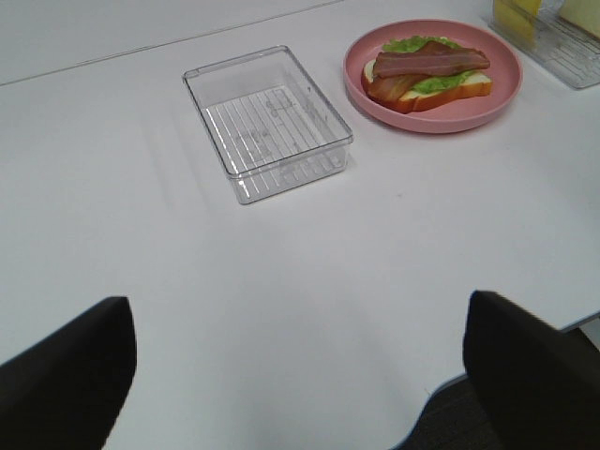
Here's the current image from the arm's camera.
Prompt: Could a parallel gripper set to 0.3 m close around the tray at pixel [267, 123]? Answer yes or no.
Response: Yes.

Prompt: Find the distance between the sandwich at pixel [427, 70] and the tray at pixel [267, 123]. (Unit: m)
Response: Measured in 3D, the distance from the sandwich at pixel [427, 70] to the tray at pixel [267, 123] is 0.198 m.

